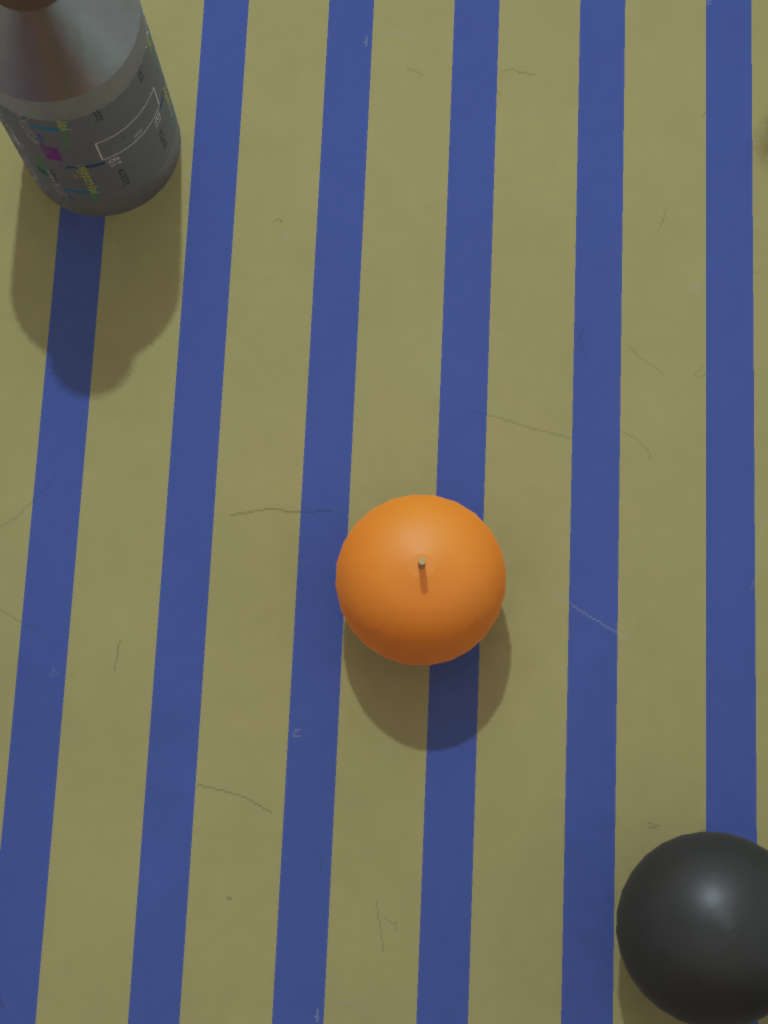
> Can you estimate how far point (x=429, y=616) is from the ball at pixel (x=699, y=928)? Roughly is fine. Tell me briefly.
About 5 inches, straight-line.
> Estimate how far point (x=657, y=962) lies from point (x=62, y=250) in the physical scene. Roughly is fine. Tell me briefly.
Around 14 inches.
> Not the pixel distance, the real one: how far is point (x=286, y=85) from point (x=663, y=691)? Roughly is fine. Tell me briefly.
Approximately 11 inches.
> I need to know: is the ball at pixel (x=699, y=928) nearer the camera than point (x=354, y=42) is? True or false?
True
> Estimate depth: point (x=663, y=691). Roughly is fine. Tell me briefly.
The depth is 22 inches.
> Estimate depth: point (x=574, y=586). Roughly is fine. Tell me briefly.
23 inches from the camera.
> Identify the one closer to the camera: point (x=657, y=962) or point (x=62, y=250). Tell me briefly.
Point (x=657, y=962).
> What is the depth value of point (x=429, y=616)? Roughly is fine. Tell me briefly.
Around 21 inches.
